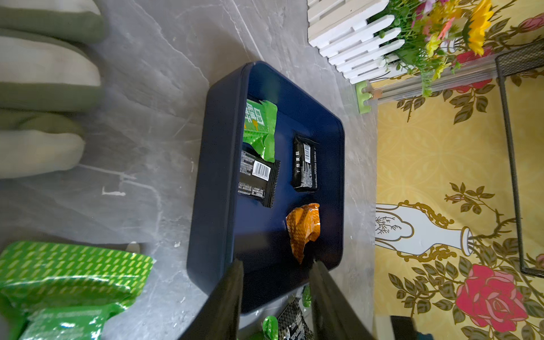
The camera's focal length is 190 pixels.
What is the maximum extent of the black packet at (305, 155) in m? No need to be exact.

About 0.07 m.

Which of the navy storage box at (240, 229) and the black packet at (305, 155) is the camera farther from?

The black packet.

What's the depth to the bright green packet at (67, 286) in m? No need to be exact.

About 0.11 m.

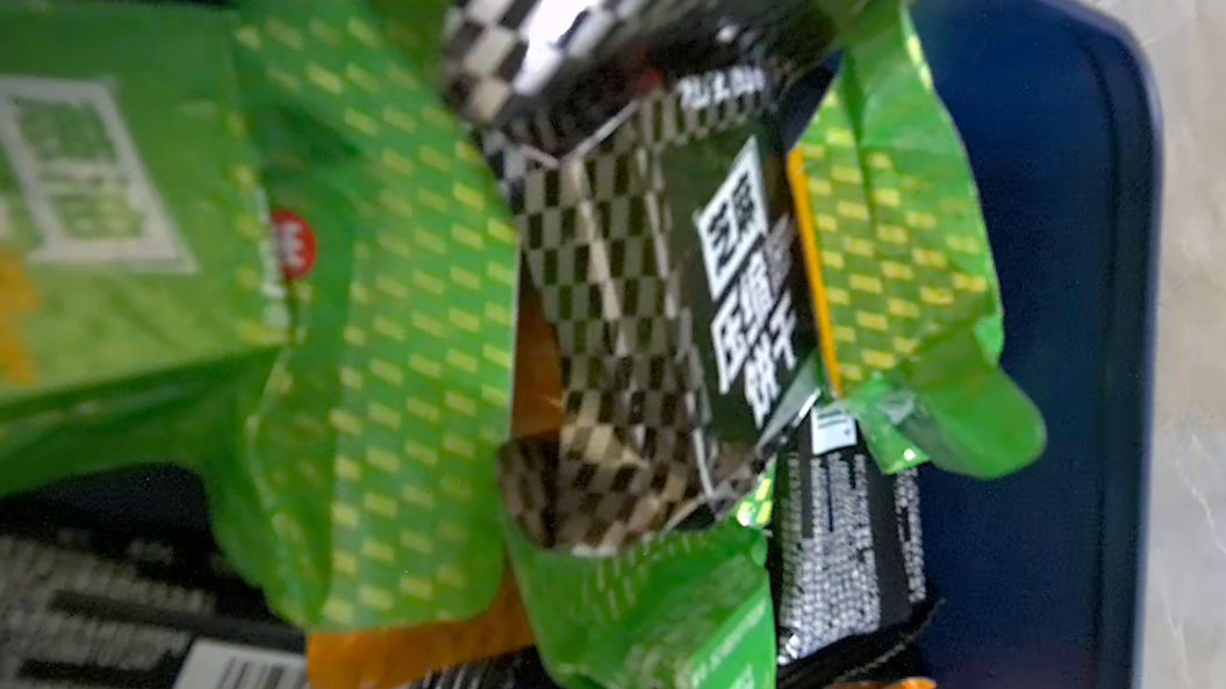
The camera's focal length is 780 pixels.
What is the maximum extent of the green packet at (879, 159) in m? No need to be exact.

About 0.06 m.

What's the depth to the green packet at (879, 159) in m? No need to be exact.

About 0.10 m.

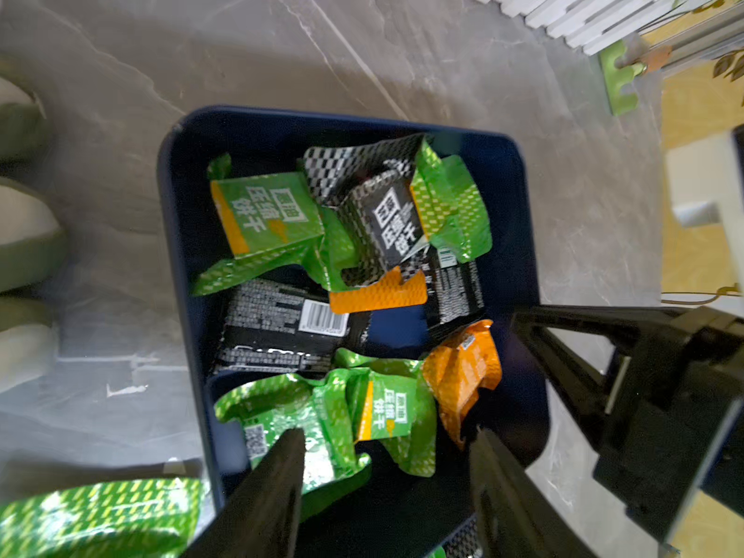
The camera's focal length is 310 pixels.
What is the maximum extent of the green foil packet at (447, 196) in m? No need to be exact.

About 0.07 m.

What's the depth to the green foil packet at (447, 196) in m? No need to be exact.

About 0.18 m.

